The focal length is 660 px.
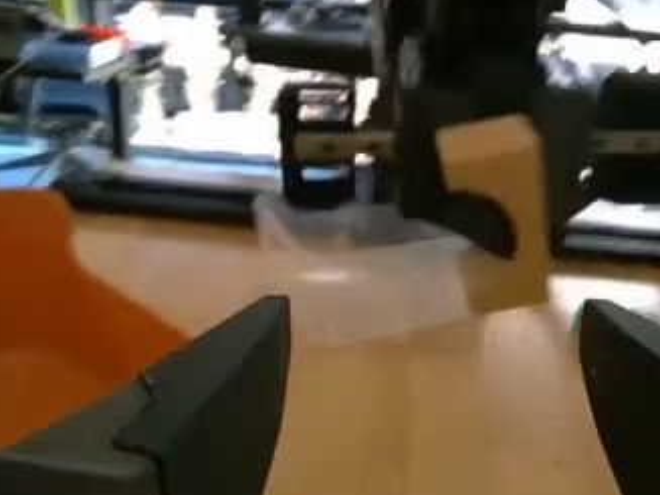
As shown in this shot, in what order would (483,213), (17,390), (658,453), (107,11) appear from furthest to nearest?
(107,11)
(17,390)
(483,213)
(658,453)

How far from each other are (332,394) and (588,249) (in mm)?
367

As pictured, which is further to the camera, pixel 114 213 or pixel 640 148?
pixel 114 213

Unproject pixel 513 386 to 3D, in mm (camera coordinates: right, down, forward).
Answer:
(138, 104, 485)

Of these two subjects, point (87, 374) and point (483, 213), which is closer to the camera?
point (483, 213)

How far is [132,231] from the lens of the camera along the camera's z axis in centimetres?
69.4

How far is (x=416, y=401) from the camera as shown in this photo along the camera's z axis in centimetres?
46.6

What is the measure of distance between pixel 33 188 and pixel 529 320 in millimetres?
409

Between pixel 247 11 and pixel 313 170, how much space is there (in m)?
0.980

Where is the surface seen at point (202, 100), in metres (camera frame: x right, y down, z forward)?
(-0.625, -0.734, 3.260)

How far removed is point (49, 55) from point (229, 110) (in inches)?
54.68

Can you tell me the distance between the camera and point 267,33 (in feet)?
3.701

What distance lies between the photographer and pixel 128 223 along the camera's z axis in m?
0.709

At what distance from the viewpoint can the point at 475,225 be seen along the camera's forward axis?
251mm

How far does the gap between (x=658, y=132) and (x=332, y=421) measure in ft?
0.892

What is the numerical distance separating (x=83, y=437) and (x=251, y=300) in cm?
52.0

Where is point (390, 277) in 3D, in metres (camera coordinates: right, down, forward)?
(0.048, 0.023, 0.511)

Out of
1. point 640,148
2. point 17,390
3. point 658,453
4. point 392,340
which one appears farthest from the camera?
point 392,340

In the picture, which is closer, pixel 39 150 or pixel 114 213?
pixel 114 213

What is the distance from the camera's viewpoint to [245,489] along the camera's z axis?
0.282ft

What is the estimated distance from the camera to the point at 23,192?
0.447 m

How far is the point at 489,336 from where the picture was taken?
544mm

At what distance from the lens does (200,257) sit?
2.134 ft
